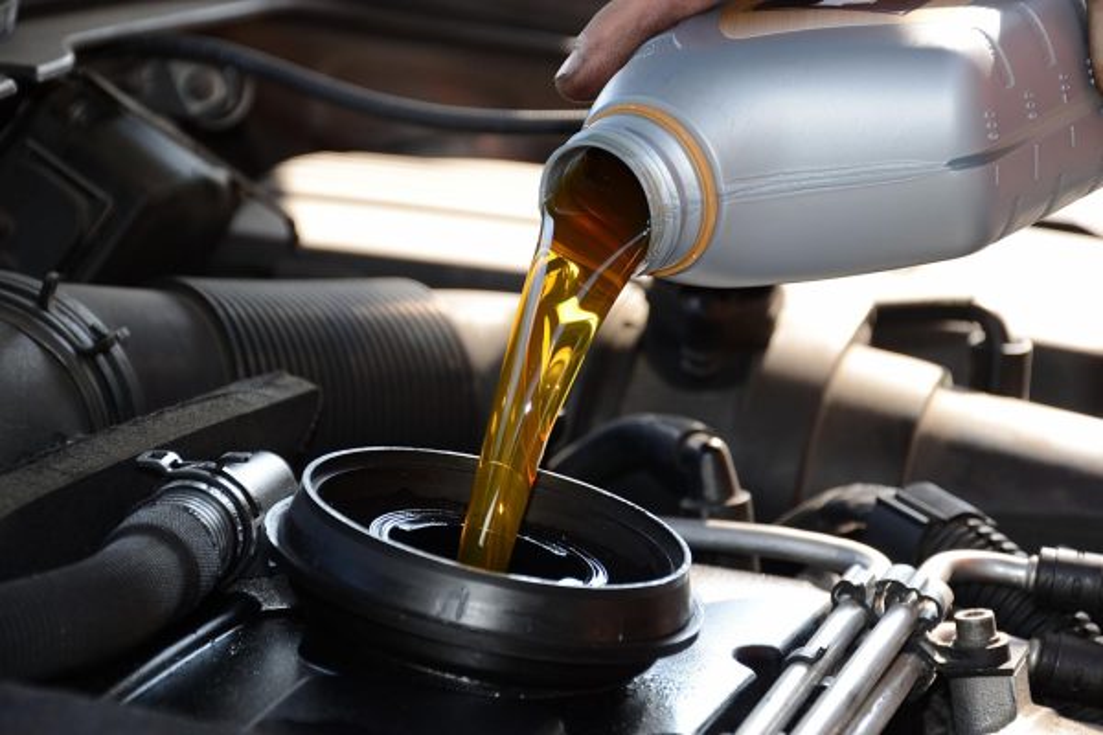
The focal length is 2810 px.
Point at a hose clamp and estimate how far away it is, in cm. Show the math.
Location: (227, 493)
Edge pixels: (138, 458), (269, 509)
Size in the image = √((269 − 138)² + (509 − 458)²) = 141 px
Physical size ≈ 3.8 cm
Distance = focal length × physical size / size in the image = 2810 × 3.8 / 141 = 75.7 cm
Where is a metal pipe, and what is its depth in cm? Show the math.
Location: (778, 544)
Edge pixels: (662, 519), (888, 561)
Size in the image = √((888 − 662)² + (561 − 519)²) = 230 px
Physical size ≈ 7.1 cm
Distance = focal length × physical size / size in the image = 2810 × 7.1 / 230 = 86.7 cm
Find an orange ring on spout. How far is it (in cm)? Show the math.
Location: (697, 169)
Edge pixels: (648, 105), (706, 247)
Size in the image = √((706 − 648)² + (247 − 105)²) = 153 px
Physical size ≈ 3.9 cm
Distance = focal length × physical size / size in the image = 2810 × 3.9 / 153 = 71.6 cm
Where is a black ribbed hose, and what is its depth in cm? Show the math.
Location: (355, 357)
Edge pixels: (182, 280), (477, 412)
Size in the image = √((477 − 182)² + (412 − 280)²) = 323 px
Physical size ≈ 11.2 cm
Distance = focal length × physical size / size in the image = 2810 × 11.2 / 323 = 97.4 cm
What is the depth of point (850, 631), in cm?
78.1
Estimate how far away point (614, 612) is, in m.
0.714
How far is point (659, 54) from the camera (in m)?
0.748
